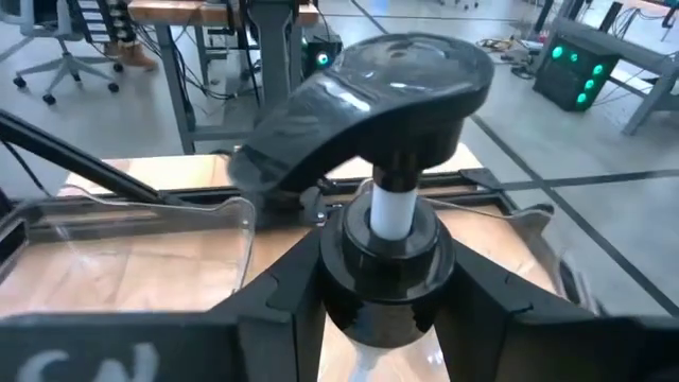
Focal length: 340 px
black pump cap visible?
Yep
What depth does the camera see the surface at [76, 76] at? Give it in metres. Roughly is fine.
About 2.5 m
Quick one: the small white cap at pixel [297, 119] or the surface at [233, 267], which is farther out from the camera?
I'd need a view that shows the small white cap, and this one doesn't.
